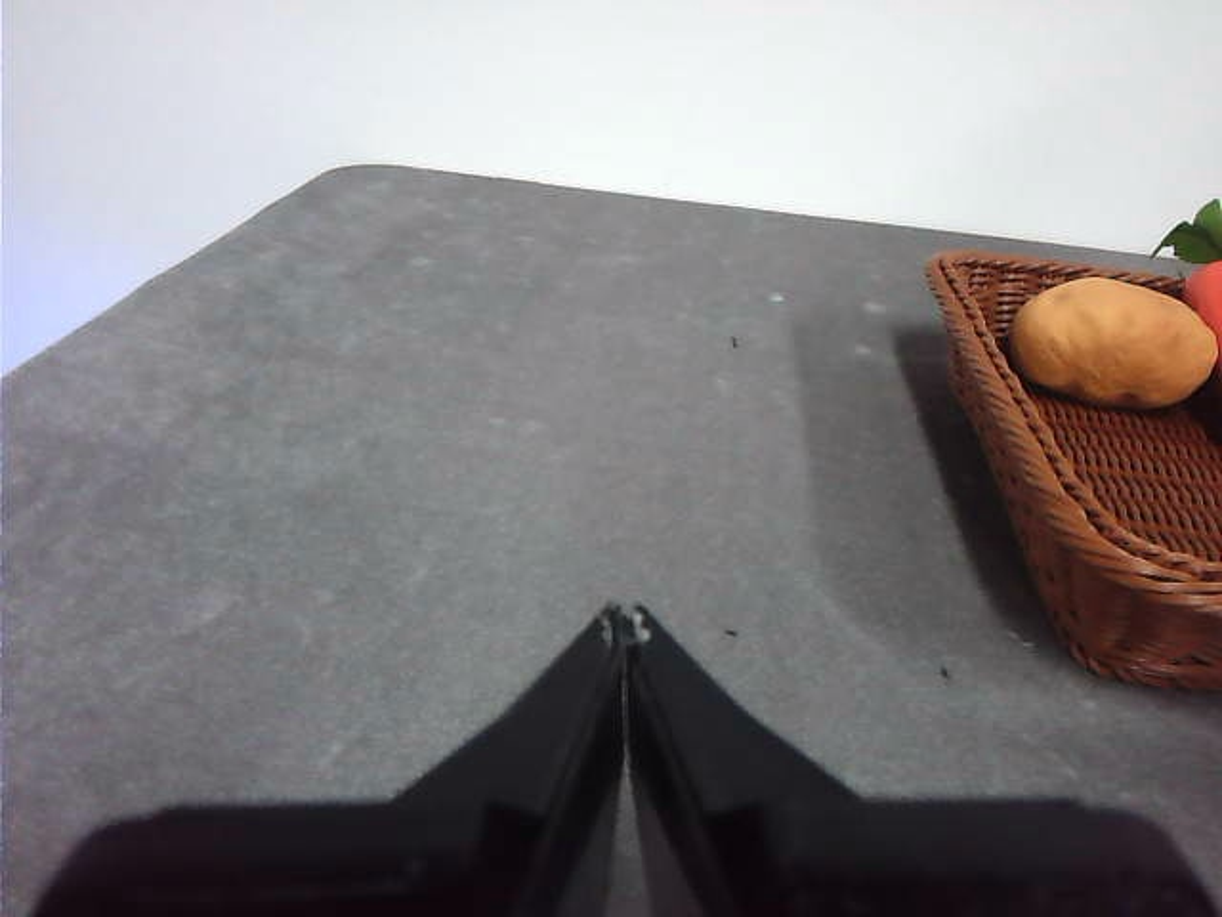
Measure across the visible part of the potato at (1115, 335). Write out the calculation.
Real size ~ 5.8 cm
Edges: (1099, 403), (1128, 286)
Size in pixels = sqrt((1128 - 1099)**2 + (403 - 286)**2) = 121 px
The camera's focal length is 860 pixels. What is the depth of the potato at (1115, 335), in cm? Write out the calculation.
Distance = focal length * real size / size in pixels = 860 * 5.8 / 121 = 41.2 cm
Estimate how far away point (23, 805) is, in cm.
22.4
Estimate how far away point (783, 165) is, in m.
0.718
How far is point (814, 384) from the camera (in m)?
0.468
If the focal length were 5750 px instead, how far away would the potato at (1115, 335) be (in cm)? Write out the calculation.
Distance = focal length * real size / size in pixels = 5750 * 5.8 / 121 = 275.6 cm
